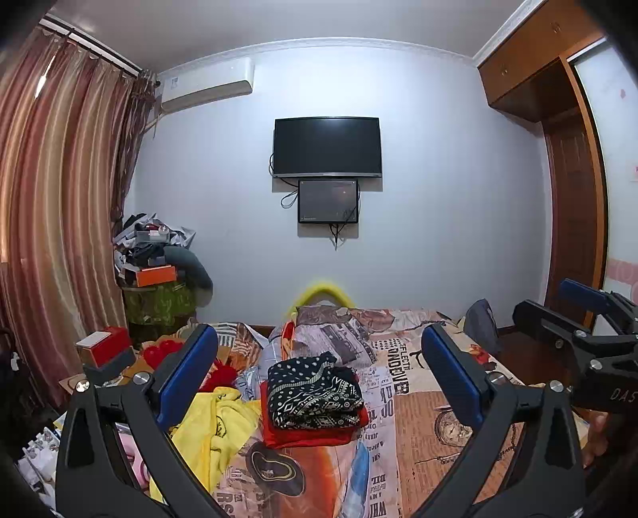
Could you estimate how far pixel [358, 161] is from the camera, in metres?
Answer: 1.516 m
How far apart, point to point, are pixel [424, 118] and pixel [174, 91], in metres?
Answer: 2.035 m
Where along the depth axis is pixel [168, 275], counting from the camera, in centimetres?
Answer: 132.2 cm
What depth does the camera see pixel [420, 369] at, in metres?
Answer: 0.613 m
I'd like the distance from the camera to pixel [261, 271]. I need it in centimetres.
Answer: 171.1 cm
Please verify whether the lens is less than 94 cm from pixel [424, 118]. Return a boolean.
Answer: False
